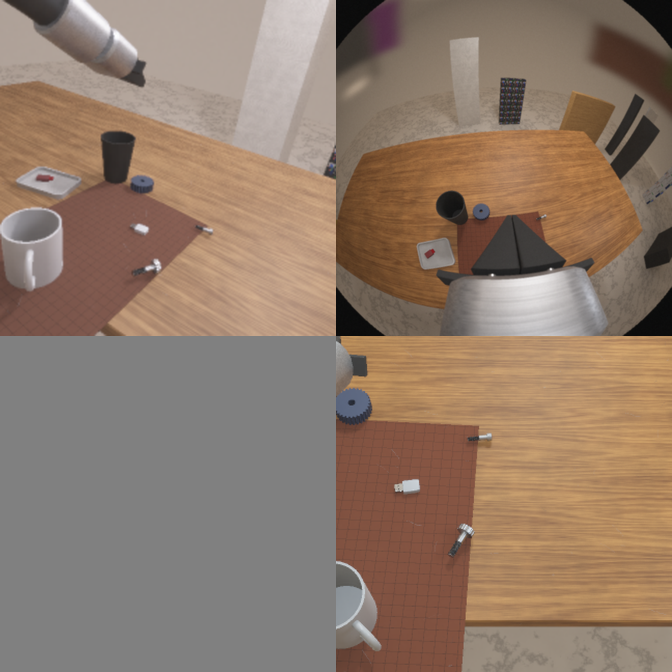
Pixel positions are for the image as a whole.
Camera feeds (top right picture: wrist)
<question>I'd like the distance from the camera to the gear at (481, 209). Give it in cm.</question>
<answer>39.8 cm</answer>
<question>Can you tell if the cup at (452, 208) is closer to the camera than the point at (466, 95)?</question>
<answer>yes</answer>
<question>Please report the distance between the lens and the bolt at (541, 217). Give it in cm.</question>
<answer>39.9 cm</answer>
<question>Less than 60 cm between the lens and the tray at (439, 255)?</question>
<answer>yes</answer>
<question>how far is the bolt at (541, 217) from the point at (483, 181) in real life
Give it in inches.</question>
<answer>10.0 in</answer>
